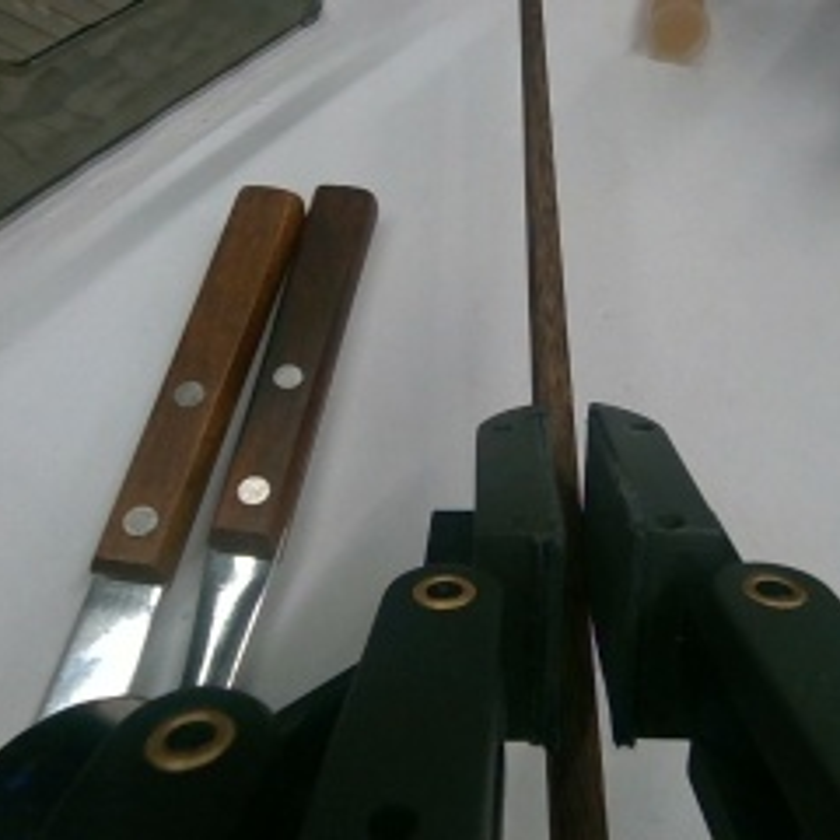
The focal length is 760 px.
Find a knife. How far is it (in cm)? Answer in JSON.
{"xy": [155, 509], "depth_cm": 13.7}
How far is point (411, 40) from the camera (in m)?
0.25
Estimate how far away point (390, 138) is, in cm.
21.8
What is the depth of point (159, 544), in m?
0.13
